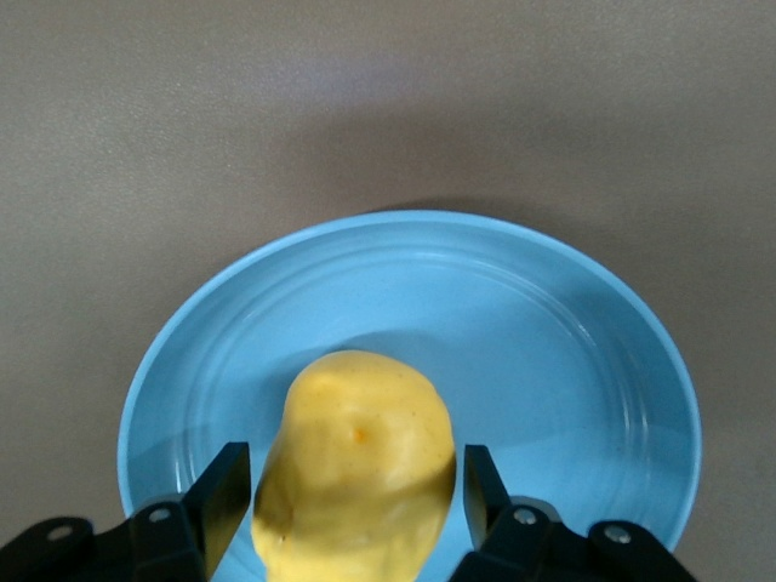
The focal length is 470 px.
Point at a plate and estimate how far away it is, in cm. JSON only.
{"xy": [558, 352], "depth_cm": 16.4}
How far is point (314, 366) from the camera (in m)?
0.145
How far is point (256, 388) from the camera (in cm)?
16.8
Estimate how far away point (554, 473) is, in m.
0.180
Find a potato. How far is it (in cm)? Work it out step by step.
Position in the image: (358, 455)
Edge pixels: (266, 466), (455, 466)
Span in pixels = 455 − 266 = 189 px
Actual span ≈ 5.7 cm
Depth = focal length × actual span ÷ span in pixels = 470 × 5.7 ÷ 189 = 14.2 cm
